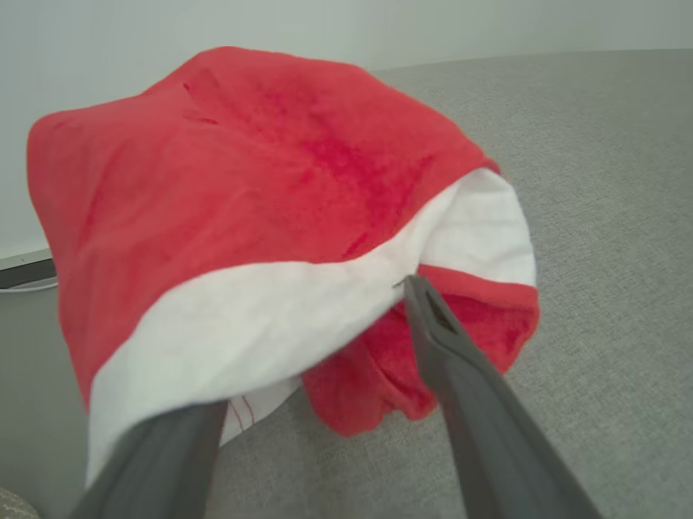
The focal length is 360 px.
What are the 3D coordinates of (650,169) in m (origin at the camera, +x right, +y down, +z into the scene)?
(0.219, -0.065, 0.265)

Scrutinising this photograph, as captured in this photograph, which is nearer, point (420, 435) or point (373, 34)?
point (420, 435)

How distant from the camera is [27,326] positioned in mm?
406

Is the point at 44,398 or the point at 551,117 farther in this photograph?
the point at 44,398

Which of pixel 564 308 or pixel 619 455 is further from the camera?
pixel 564 308

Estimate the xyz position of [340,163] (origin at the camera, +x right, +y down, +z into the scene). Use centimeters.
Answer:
(-0.2, -3.8, 14.1)

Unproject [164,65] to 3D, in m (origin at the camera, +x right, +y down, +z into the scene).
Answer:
(-0.219, -0.234, 0.409)

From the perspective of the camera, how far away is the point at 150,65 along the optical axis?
40.4 cm

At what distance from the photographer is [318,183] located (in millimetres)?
136

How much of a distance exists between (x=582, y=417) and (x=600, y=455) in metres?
0.015

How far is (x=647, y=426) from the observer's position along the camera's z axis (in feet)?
0.497

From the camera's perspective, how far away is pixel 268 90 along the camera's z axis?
0.142m

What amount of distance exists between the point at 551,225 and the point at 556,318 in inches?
2.57

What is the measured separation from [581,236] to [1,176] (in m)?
0.654

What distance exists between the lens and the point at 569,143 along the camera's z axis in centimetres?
27.6

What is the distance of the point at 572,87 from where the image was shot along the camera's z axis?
33.8 cm

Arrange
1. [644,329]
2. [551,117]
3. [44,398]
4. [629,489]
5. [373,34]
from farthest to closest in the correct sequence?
[373,34] → [44,398] → [551,117] → [644,329] → [629,489]

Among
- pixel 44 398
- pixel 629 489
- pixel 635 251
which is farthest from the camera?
pixel 44 398

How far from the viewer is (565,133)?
0.283 meters

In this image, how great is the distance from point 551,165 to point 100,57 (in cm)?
47.0

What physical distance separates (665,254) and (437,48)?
396 mm

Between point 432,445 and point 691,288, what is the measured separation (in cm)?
17.5

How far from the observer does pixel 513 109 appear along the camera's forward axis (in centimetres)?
30.1
